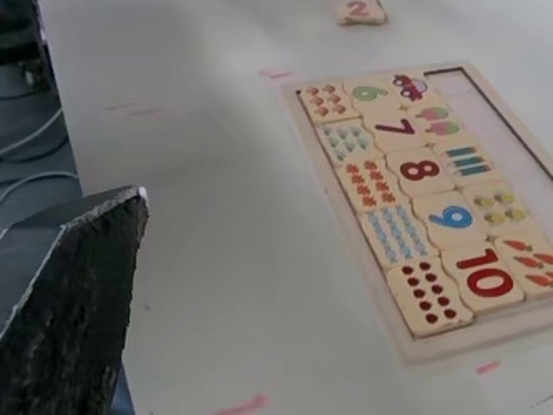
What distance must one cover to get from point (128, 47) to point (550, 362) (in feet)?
1.072

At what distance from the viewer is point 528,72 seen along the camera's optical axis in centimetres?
41.2

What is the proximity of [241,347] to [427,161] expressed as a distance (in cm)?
14.6

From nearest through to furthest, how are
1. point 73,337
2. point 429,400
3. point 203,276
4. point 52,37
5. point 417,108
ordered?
1. point 73,337
2. point 429,400
3. point 203,276
4. point 417,108
5. point 52,37

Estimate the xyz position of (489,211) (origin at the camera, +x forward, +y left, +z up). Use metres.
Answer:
(0.319, -0.106, -0.002)

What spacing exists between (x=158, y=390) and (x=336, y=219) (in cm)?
11.7

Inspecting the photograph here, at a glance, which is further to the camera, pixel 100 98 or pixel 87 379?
pixel 100 98

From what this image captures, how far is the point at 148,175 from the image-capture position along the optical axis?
13.73 inches

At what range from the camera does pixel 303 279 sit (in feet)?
0.971

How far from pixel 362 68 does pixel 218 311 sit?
0.675 ft

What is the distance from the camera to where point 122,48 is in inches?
17.30

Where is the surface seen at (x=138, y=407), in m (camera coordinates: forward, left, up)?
(0.254, 0.052, -0.076)

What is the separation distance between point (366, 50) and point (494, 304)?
0.713ft

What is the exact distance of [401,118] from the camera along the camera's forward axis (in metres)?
0.375

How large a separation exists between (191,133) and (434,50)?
17.9cm

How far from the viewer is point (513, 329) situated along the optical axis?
273 millimetres

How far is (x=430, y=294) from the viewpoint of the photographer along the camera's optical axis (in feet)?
0.932

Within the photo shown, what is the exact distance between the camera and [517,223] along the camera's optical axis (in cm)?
31.4

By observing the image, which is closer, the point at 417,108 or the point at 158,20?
the point at 417,108

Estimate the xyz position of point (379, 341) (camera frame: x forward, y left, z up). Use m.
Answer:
(0.272, -0.043, -0.055)

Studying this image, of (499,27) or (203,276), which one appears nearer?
(203,276)

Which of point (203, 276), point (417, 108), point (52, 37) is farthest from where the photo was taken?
point (52, 37)

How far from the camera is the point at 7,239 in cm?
7.4
